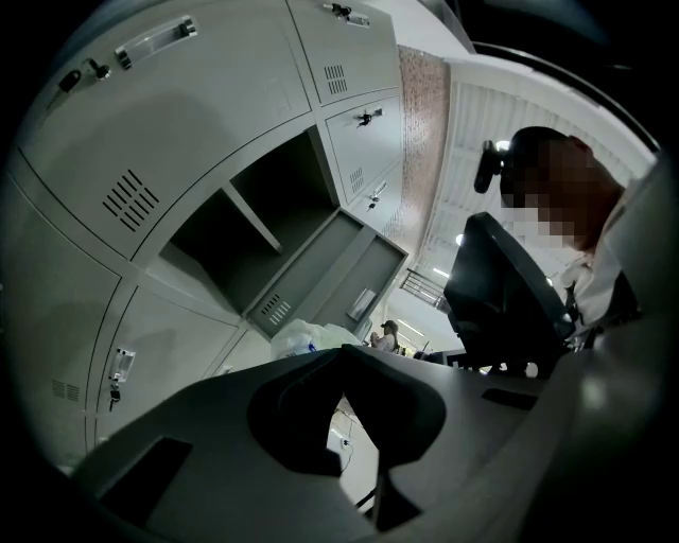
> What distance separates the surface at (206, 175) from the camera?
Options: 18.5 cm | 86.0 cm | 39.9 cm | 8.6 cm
18.5 cm
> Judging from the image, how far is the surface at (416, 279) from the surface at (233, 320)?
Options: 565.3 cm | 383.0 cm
565.3 cm
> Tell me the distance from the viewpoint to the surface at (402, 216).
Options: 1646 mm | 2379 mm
2379 mm
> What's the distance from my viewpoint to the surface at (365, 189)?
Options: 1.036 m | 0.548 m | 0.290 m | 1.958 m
0.548 m
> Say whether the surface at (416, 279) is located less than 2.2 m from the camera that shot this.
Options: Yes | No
No
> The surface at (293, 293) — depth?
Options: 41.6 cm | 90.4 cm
41.6 cm
